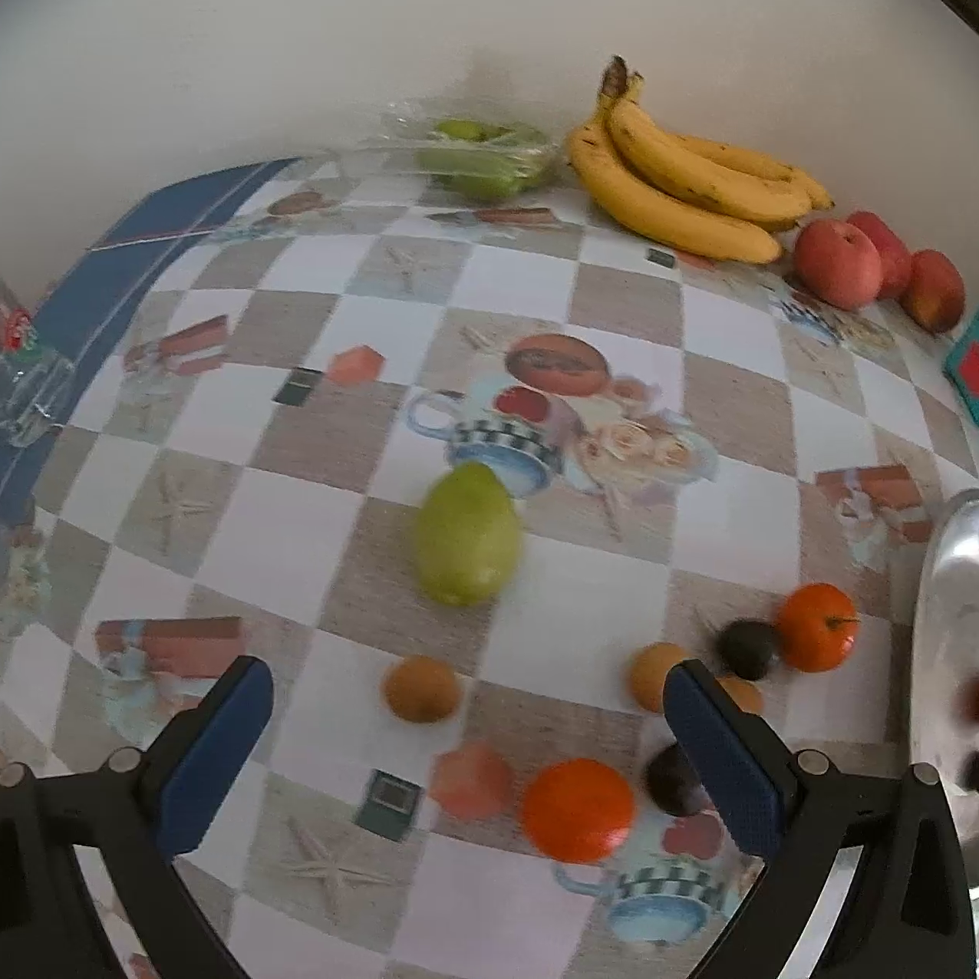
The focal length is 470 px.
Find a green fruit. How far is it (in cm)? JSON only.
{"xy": [470, 533], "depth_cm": 15.6}
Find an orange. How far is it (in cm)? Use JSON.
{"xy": [577, 811], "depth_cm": 12.2}
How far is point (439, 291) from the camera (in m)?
0.25
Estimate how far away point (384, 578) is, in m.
0.19
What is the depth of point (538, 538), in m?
0.19
